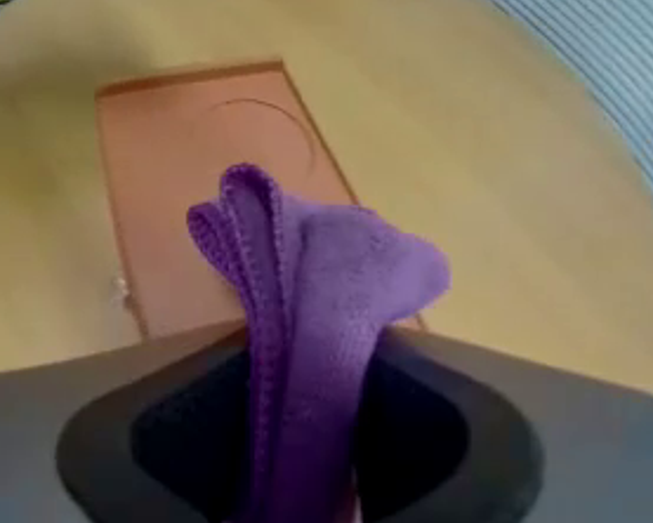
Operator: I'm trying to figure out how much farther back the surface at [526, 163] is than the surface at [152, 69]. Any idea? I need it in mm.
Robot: 123 millimetres
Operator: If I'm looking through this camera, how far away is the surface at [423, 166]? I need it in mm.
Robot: 358 millimetres
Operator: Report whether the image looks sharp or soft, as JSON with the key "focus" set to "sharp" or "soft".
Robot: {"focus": "soft"}
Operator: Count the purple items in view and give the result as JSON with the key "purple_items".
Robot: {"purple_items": 1}
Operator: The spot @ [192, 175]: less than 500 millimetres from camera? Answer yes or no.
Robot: Yes
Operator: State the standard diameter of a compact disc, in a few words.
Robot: 120 millimetres
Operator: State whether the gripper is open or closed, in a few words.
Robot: Closed on something
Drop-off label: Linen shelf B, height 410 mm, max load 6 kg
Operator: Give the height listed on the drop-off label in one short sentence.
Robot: The listed height is 410 mm.
